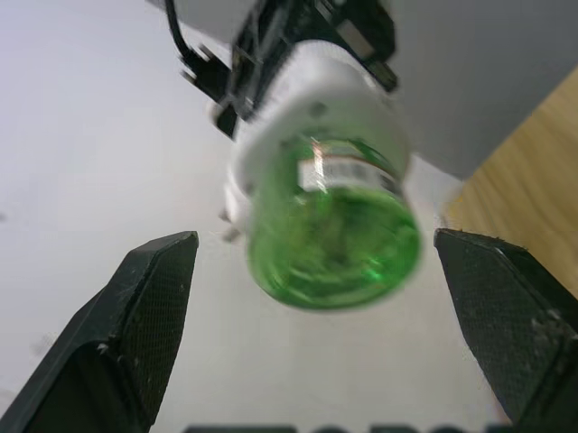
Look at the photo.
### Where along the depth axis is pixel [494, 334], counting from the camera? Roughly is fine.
around 0.08m

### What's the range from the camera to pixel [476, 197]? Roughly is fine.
around 0.53m

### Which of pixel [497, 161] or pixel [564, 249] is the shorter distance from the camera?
pixel [564, 249]

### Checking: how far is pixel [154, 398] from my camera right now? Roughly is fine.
around 0.07m

